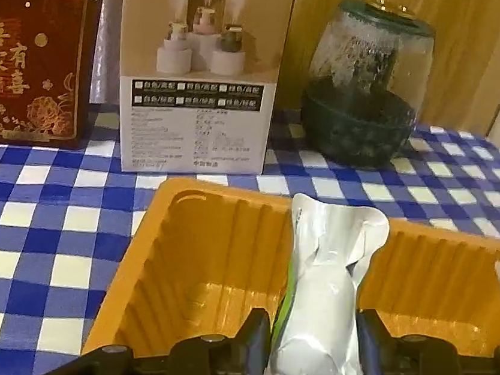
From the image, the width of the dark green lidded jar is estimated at twelve centimetres.
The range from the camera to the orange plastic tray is thirty centimetres.
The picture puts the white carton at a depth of thirty-four centimetres.
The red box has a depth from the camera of thirty-one centimetres.
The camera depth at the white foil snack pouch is fifteen centimetres.
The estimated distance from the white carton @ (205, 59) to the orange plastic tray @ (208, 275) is seventeen centimetres.
